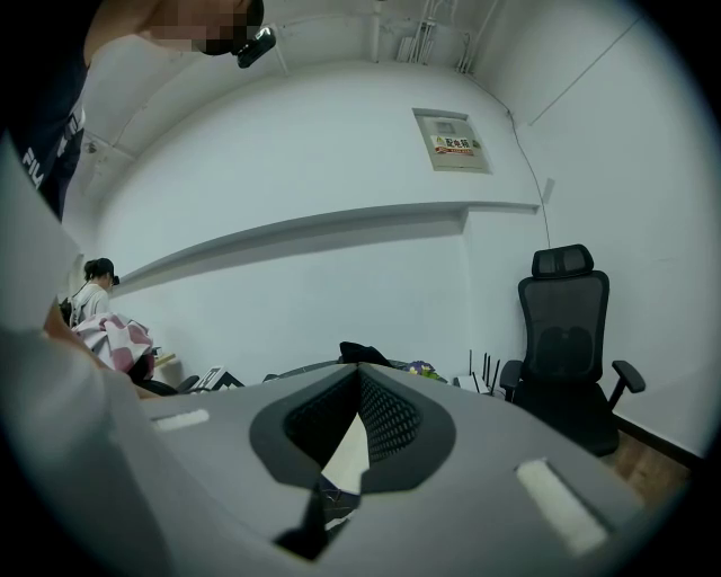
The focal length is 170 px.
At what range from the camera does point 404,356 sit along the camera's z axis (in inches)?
37.54

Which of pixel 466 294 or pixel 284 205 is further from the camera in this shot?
pixel 466 294

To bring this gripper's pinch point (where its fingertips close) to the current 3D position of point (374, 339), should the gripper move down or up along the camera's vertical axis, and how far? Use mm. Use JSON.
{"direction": "down", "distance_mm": 266}

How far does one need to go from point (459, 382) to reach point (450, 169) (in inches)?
50.76

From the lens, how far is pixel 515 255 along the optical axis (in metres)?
0.86

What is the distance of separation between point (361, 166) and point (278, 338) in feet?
3.55

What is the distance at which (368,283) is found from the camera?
95.1cm

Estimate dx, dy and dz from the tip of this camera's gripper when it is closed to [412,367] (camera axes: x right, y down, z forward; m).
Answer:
(0.143, 0.166, 0.303)

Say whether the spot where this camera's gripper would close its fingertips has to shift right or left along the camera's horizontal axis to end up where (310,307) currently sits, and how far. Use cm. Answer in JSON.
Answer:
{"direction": "left", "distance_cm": 28.3}

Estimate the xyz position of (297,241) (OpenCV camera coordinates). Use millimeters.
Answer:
(-368, -249, 945)

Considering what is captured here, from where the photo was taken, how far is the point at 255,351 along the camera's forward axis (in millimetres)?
938

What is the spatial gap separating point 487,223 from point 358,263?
0.81 metres

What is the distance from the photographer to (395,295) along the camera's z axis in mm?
954

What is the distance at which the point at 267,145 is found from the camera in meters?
0.79

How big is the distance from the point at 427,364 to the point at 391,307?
53.1 centimetres

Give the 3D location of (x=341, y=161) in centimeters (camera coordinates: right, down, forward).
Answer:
(-10.3, -65.7, 79.4)

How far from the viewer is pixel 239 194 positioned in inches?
31.06

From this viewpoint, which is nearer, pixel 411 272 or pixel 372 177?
pixel 372 177

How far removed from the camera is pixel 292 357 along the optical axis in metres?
0.94

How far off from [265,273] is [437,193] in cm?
107.5

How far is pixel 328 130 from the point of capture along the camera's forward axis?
2.606 feet

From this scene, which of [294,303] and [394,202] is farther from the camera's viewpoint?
[294,303]

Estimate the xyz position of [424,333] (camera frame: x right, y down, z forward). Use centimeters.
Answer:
(37.4, 28.9, 95.6)

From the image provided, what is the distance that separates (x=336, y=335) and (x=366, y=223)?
66.6cm

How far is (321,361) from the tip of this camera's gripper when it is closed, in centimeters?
95.5
